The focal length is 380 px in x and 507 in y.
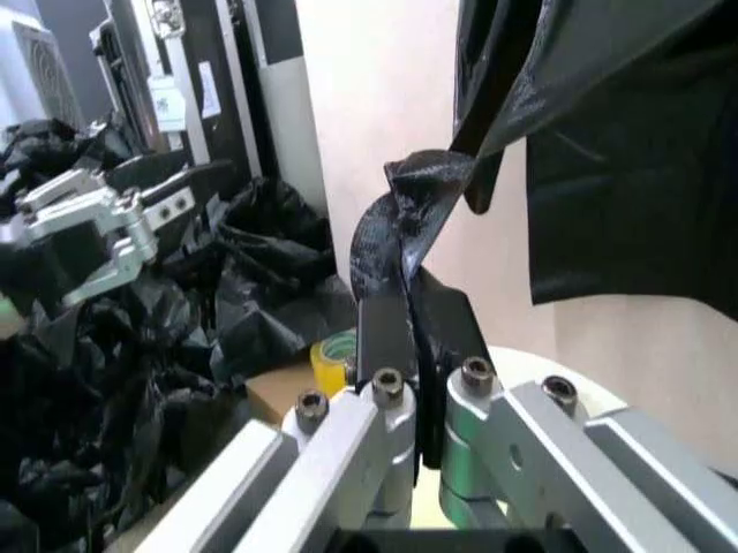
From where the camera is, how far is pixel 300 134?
1.10 m

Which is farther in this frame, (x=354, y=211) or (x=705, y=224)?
(x=354, y=211)

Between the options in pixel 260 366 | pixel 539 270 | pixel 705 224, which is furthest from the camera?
pixel 260 366

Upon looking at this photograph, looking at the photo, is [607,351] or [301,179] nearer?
[607,351]

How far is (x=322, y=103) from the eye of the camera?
74.4cm

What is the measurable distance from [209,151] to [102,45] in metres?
0.87

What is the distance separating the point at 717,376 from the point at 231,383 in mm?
753

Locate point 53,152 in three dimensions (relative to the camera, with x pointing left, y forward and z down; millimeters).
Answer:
(661, 795, -198)

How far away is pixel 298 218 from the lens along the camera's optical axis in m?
1.05

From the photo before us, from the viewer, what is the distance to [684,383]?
44.1 cm

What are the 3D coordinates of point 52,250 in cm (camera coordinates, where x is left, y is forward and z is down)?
(16.1, 19.3, -1.0)

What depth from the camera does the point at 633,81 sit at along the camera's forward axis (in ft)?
1.17

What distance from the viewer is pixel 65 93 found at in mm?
1335

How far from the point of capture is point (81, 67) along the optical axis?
152.8 centimetres

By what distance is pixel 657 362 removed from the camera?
0.46 m

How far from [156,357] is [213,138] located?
0.51 meters

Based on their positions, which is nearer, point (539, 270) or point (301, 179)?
point (539, 270)

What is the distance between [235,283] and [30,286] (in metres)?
0.67

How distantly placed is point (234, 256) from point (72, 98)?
1010 mm

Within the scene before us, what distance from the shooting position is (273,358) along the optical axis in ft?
2.47

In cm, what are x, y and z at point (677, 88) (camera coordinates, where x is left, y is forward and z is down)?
(-29.0, 34.3, -13.1)

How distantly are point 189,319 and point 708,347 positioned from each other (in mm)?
828

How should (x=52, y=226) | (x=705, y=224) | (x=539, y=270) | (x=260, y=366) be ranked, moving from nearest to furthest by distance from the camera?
(x=52, y=226), (x=705, y=224), (x=539, y=270), (x=260, y=366)
